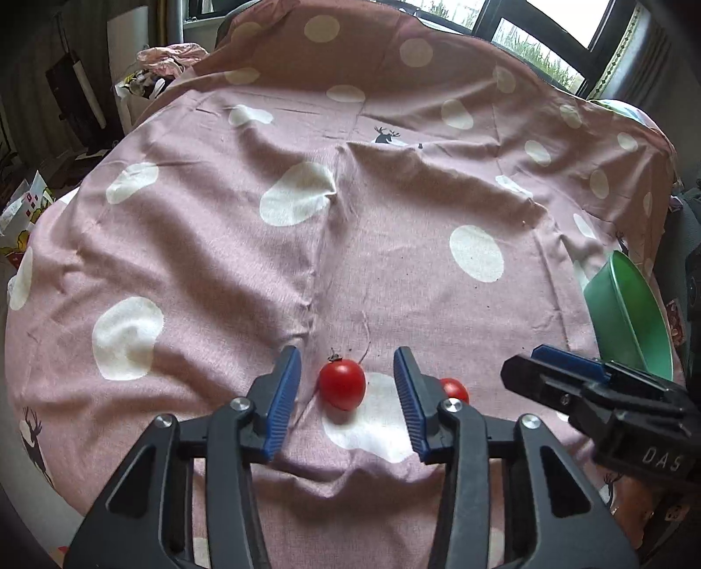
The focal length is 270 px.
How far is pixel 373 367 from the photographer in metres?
0.173

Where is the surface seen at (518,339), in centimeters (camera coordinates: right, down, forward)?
(15.0, 4.8, 20.5)

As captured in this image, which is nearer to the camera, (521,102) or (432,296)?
(432,296)

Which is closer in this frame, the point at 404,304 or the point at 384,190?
the point at 404,304

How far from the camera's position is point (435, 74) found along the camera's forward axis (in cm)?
38.2

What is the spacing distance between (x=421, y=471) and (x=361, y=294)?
12.8 cm

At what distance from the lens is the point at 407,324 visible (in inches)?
7.64

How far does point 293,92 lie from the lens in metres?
0.358

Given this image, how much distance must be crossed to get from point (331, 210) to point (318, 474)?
176mm

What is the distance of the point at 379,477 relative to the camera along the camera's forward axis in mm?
108

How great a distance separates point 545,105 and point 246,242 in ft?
2.233

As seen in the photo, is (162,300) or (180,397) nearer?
(180,397)

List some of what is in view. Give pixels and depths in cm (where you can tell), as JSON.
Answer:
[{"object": "pink spotted cloth", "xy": [210, 245], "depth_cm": 16.8}, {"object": "green bowl", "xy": [631, 315]}]

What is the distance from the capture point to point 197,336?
0.147 metres

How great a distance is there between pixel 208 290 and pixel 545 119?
2.271ft

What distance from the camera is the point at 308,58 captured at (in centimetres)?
36.5

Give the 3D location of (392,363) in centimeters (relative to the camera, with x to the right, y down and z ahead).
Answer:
(2.8, 5.2, 17.7)

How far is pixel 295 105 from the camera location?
1.088 ft
